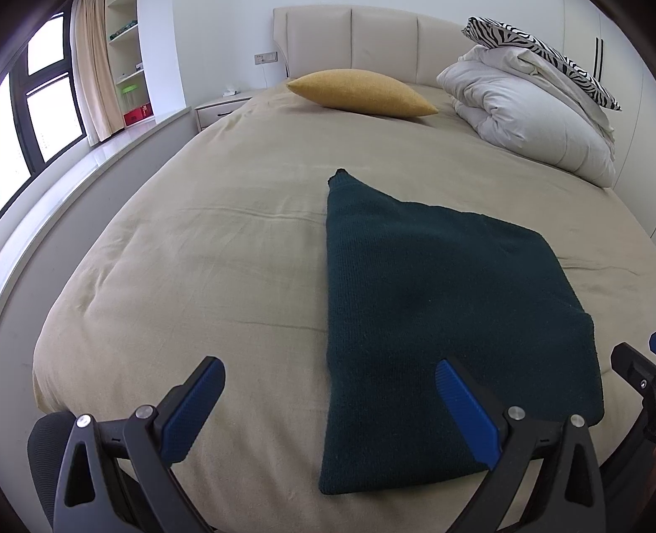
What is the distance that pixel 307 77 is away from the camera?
0.550 metres

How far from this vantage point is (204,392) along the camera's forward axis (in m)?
0.084

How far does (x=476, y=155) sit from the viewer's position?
452 millimetres

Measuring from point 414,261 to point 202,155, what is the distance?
17.88 inches

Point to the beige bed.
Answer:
(195, 260)

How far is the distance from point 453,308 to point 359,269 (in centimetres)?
7.1

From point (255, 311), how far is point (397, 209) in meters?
0.158

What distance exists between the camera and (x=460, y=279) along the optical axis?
6.91 inches

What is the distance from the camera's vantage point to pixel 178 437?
60mm

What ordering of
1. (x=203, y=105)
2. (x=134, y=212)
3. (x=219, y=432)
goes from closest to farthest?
(x=219, y=432), (x=134, y=212), (x=203, y=105)

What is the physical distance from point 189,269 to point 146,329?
7.5 cm

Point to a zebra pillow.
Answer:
(511, 37)

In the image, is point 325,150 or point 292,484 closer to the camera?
point 292,484

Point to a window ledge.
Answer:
(73, 172)

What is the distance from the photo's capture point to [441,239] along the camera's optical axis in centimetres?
19.9

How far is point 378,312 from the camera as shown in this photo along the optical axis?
0.155 meters

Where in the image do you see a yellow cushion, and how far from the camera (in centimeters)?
(363, 94), 56.2 centimeters

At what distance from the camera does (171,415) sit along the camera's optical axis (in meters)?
0.061

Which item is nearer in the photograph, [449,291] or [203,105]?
[449,291]

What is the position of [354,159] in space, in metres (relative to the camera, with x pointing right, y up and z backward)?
(0.042, 0.174, -0.387)

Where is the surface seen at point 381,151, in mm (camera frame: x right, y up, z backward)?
(95, 205, -415)

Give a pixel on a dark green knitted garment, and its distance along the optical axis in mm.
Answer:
[437, 319], 154 mm

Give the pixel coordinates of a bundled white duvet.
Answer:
(532, 123)
